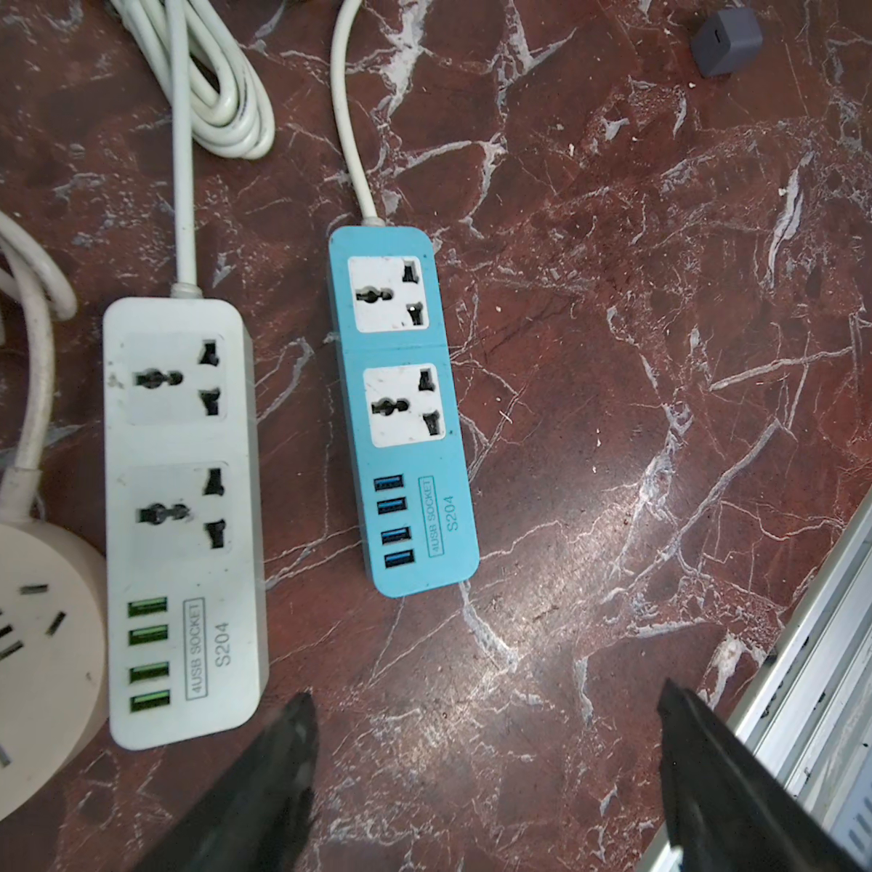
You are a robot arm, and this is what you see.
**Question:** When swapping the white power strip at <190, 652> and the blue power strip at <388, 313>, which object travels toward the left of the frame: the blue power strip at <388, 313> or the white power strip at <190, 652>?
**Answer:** the blue power strip

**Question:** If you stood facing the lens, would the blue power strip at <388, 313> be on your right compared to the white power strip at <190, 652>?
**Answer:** no

